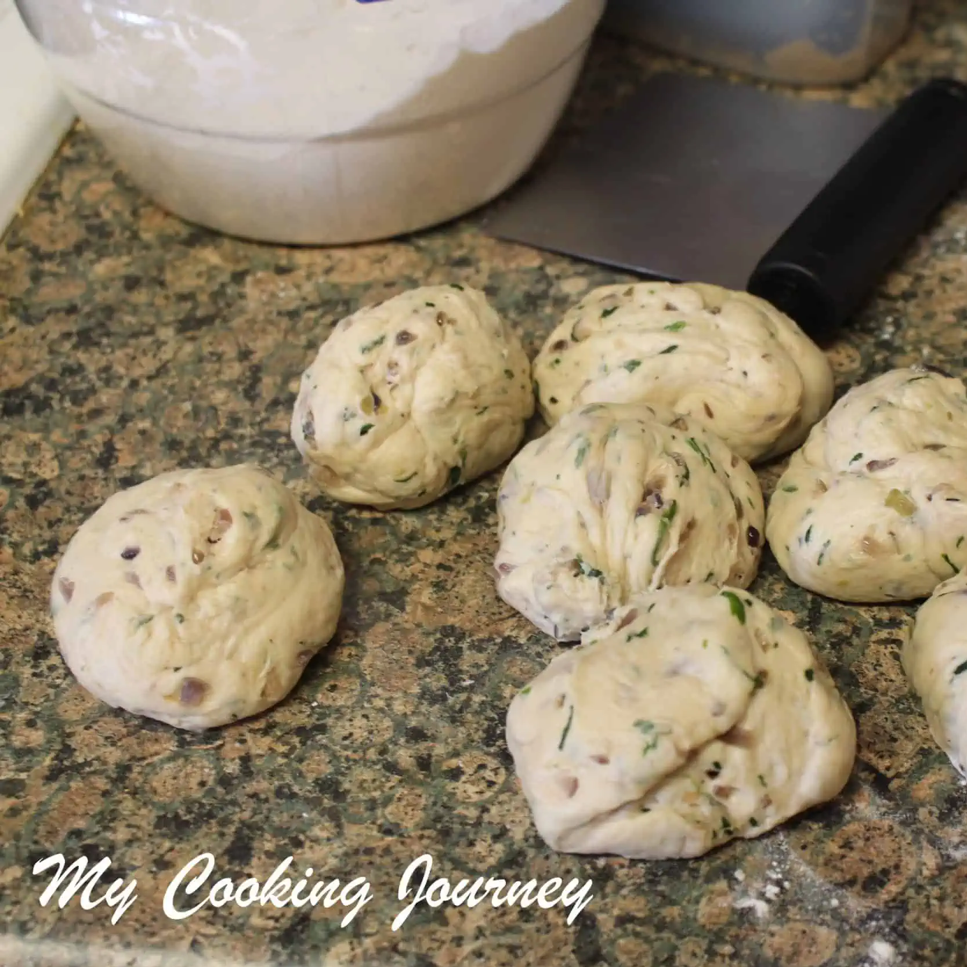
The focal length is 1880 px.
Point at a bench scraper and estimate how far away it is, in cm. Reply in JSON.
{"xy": [753, 189], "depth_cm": 58.1}
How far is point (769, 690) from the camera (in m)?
0.43
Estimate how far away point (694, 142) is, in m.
0.60
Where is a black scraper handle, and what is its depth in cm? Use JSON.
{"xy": [875, 207], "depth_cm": 54.3}
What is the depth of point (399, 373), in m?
0.48
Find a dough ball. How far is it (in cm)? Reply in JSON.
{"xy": [680, 728], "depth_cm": 42.3}
